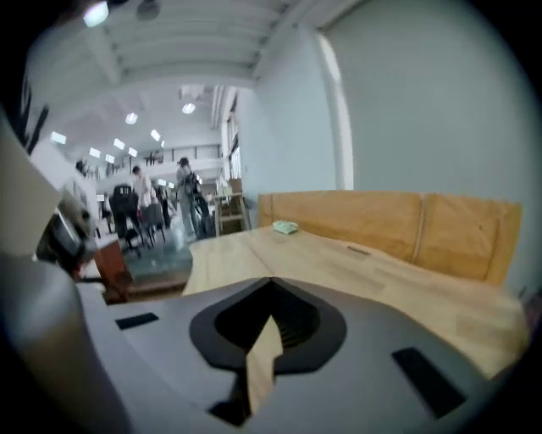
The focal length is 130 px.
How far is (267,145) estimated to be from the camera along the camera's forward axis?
1.35 m

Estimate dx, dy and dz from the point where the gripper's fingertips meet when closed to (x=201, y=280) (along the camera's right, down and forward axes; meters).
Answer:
(-0.238, 0.189, 0.289)

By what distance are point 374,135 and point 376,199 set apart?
0.41 meters

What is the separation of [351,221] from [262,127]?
4.812 feet

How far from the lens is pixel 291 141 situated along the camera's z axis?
3.139 ft

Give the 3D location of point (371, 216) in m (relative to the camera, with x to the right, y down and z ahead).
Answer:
(0.436, 0.014, 0.473)

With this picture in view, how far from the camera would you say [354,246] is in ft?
1.72

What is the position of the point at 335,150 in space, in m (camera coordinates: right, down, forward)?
(0.366, -0.354, 0.634)

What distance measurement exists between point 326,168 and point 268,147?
84.2 centimetres

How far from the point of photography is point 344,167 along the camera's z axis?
0.67 meters

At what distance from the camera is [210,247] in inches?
27.27

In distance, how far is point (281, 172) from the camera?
3.820 ft

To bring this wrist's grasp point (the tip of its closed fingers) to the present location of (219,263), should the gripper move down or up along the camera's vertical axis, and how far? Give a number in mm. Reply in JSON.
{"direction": "down", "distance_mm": 164}

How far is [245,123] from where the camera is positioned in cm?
195.9

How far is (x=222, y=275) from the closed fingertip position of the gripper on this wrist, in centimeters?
40.6

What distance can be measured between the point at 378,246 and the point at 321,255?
259 millimetres

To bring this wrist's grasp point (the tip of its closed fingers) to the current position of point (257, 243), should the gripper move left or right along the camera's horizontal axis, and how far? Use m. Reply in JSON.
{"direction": "left", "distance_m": 0.064}

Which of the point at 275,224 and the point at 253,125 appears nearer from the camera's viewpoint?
the point at 275,224

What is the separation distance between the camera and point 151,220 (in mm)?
1676

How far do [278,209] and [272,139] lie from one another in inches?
29.07

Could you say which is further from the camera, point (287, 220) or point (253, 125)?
point (253, 125)

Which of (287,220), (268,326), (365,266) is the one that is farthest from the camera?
(287,220)

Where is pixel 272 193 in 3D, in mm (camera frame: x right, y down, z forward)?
(16, -200, 1291)

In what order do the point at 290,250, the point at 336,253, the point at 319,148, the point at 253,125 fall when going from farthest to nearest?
the point at 253,125 > the point at 319,148 > the point at 290,250 > the point at 336,253

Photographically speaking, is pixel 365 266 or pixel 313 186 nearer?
pixel 365 266

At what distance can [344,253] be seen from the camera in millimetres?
484

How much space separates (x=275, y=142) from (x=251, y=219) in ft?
3.46
